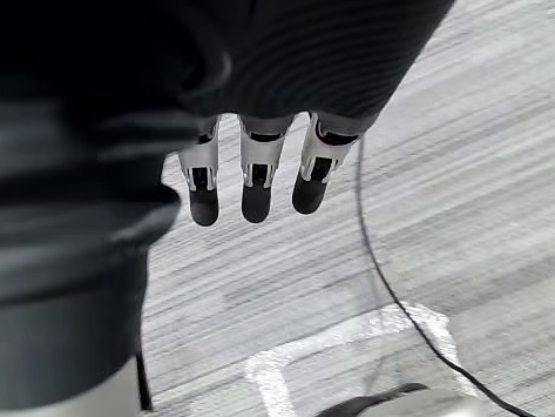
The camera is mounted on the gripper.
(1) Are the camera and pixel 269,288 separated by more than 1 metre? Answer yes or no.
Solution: No
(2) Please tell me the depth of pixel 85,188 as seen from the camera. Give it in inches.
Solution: 1.9 inches
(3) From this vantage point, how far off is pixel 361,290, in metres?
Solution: 0.563 metres
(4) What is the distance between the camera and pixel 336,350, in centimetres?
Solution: 53.9 centimetres
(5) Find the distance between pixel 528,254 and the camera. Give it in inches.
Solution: 21.9 inches
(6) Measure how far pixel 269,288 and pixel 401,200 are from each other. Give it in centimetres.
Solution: 25.8 centimetres
